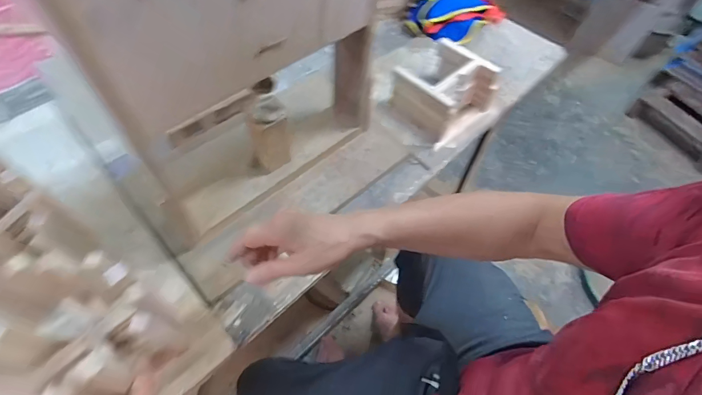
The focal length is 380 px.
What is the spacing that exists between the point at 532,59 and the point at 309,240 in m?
0.750

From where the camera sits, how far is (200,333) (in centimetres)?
53.8

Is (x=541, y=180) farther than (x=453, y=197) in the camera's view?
Yes

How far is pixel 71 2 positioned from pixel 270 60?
210mm

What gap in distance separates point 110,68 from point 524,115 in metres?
1.530

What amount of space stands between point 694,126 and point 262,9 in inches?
69.84

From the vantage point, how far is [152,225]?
0.615 meters

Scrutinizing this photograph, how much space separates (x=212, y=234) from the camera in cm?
62.0

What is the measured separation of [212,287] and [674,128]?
5.882ft

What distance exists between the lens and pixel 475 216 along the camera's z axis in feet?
1.459

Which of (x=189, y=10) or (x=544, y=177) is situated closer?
(x=189, y=10)

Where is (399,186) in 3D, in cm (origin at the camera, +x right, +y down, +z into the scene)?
(9.2, -2.1, 71.1)

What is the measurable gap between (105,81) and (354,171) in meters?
0.434

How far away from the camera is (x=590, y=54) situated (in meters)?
1.699

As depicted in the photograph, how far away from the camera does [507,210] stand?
1.455 feet

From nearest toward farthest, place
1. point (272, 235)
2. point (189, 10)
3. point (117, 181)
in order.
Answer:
point (189, 10), point (272, 235), point (117, 181)

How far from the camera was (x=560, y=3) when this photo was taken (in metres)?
1.742

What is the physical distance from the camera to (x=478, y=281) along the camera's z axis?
67.9 centimetres

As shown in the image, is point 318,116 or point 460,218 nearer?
point 460,218

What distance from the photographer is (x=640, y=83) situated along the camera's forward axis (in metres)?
1.759

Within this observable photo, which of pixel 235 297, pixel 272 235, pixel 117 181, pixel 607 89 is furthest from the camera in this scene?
pixel 607 89

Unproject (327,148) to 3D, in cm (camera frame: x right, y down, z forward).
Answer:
(-4.4, -9.3, 71.3)

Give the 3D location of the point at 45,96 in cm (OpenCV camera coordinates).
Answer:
(-60.2, -20.0, 74.2)
